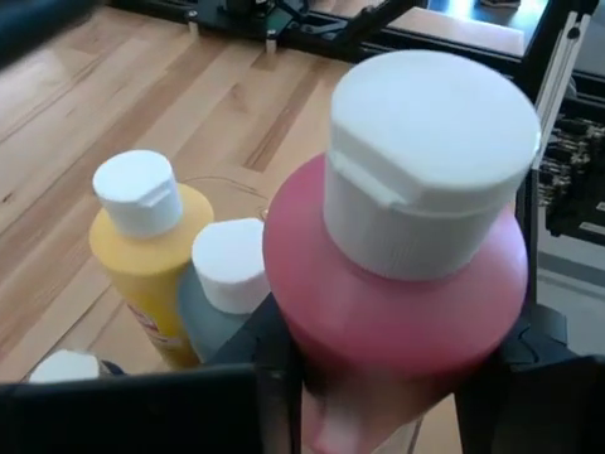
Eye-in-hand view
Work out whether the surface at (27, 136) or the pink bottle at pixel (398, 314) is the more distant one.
The surface at (27, 136)
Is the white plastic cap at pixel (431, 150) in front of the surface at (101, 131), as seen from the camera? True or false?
True
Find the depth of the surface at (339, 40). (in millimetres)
500 millimetres
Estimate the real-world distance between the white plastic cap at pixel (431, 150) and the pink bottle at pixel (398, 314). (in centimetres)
2.9 centimetres
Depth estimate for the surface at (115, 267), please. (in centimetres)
16.3 centimetres
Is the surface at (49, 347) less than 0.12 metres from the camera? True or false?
False
